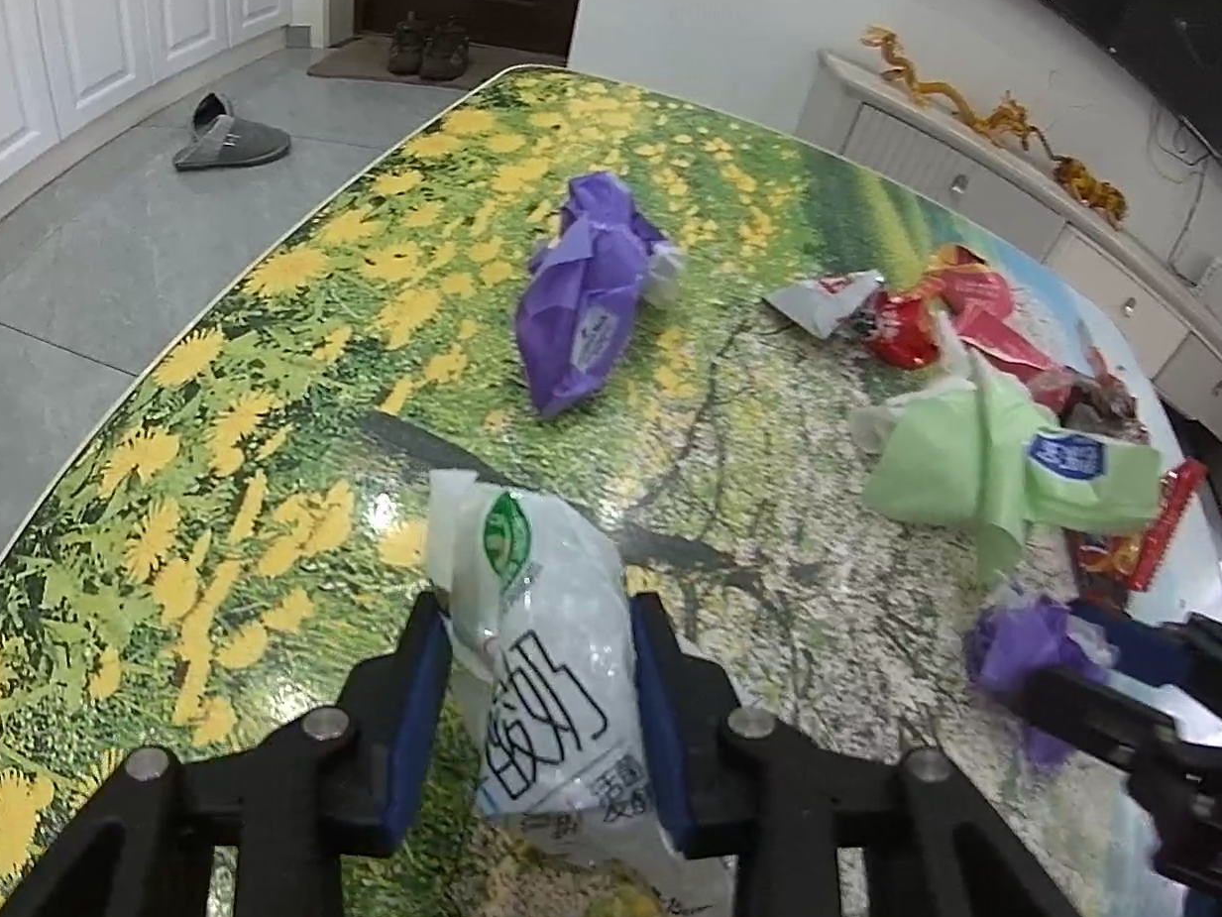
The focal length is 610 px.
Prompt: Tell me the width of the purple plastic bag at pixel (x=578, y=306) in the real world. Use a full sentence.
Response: The physical width of the purple plastic bag at pixel (x=578, y=306) comes out to 34 mm.

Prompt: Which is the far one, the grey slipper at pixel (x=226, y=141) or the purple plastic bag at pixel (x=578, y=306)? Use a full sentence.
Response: For the grey slipper at pixel (x=226, y=141) versus the purple plastic bag at pixel (x=578, y=306), the deeper object is the grey slipper.

